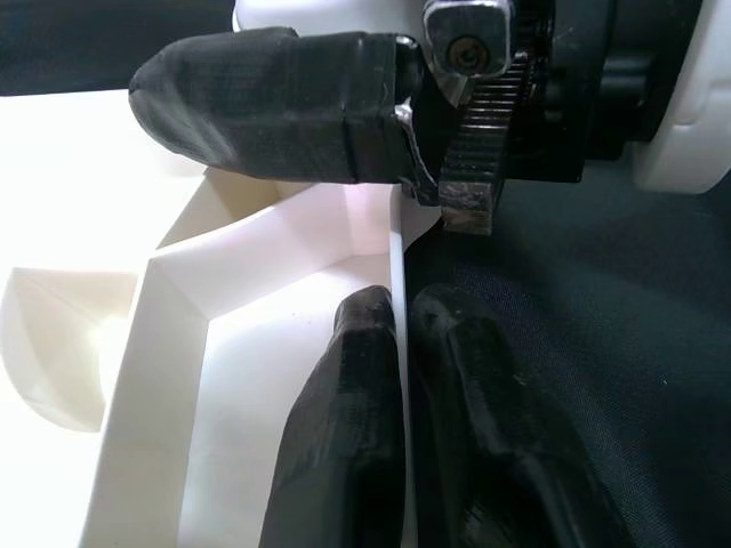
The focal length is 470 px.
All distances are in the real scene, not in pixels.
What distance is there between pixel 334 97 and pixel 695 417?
0.14 m

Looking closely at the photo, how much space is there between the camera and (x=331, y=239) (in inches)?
6.23

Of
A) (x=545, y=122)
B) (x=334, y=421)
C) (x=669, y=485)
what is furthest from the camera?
(x=669, y=485)

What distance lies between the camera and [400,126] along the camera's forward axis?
0.222 feet

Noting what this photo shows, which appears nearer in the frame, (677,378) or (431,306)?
(431,306)

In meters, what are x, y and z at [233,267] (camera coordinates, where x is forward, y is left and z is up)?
(0.151, 0.044, 0.002)

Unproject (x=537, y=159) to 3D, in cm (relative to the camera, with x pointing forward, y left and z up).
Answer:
(8.9, -3.2, 2.2)

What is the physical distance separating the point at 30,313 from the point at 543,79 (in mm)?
171

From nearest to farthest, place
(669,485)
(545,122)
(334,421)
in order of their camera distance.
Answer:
1. (334,421)
2. (545,122)
3. (669,485)

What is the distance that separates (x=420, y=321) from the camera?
85mm

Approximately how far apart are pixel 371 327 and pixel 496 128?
0.04 metres

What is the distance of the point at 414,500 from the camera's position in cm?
6.6

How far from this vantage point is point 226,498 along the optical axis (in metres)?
0.13

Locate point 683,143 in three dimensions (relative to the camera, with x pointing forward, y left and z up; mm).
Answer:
(75, -51, 21)

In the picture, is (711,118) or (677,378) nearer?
(711,118)

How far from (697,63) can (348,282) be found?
0.385ft

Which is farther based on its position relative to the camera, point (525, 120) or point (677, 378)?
point (677, 378)

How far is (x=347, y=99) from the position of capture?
68 mm

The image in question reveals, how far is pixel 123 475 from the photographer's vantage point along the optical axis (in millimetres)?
107

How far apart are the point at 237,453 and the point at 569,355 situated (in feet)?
0.35

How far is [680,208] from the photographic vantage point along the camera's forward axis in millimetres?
173

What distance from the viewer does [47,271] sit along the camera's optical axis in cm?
15.8
